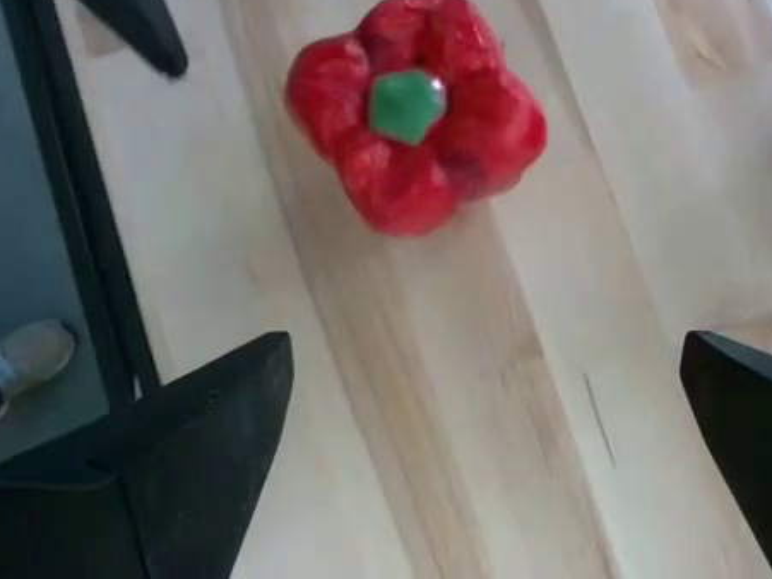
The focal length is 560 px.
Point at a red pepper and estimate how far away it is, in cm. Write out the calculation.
Pixel: (415, 113)
Edges: (360, 22), (471, 198)
Apparent size = √((471 − 360)² + (198 − 22)²) = 208 px
Physical size ≈ 5.9 cm
Distance = focal length × physical size ÷ apparent size = 560 × 5.9 ÷ 208 = 15.9 cm
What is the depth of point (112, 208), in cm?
21.9
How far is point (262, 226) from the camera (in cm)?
21.7
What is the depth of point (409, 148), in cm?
15.5
